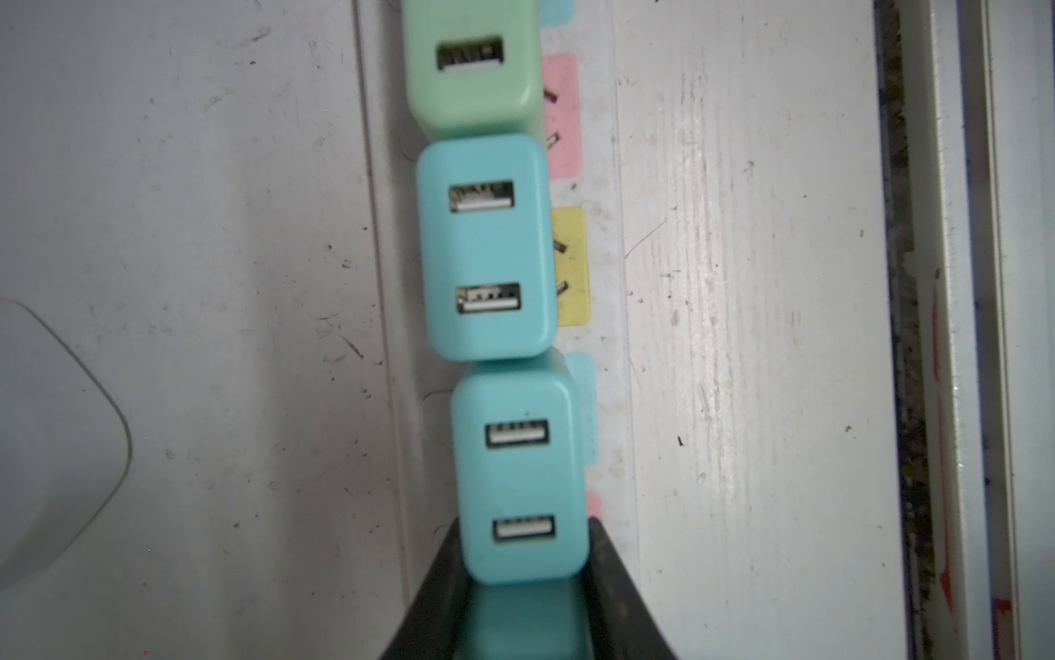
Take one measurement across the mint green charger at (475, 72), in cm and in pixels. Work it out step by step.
True span ≈ 2.5 cm
Edge pixels: (406, 72), (541, 72)
Apparent span = 541 − 406 = 135 px
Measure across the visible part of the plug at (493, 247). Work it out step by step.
True span ≈ 2.5 cm
Edge pixels: (421, 252), (552, 243)
Apparent span = √((552 − 421)² + (252 − 243)²) = 131 px
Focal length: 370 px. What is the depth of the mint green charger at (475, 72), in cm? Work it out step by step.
Distance = focal length × true span ÷ apparent span = 370 × 2.5 ÷ 135 = 6.9 cm
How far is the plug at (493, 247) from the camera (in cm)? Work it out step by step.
Distance = focal length × true span ÷ apparent span = 370 × 2.5 ÷ 131 = 7.1 cm
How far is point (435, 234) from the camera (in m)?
0.071
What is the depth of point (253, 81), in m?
0.148
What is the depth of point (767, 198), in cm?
13.8
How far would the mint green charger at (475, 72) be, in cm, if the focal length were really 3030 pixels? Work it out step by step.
Distance = focal length × true span ÷ apparent span = 3030 × 2.5 ÷ 135 = 56.1 cm
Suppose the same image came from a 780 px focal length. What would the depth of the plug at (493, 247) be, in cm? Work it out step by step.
Distance = focal length × true span ÷ apparent span = 780 × 2.5 ÷ 131 = 14.9 cm
